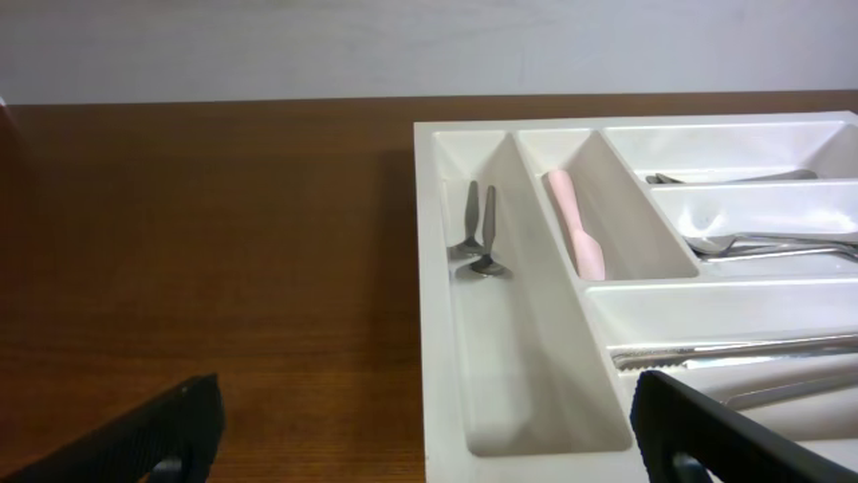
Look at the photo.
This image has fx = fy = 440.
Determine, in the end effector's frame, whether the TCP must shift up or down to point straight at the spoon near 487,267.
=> Down.
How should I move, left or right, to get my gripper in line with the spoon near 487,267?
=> Right.
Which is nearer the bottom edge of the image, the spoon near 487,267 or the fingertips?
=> The fingertips.
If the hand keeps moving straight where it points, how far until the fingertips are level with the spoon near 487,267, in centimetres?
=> 21.9 centimetres.
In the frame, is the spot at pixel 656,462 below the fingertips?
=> Yes.
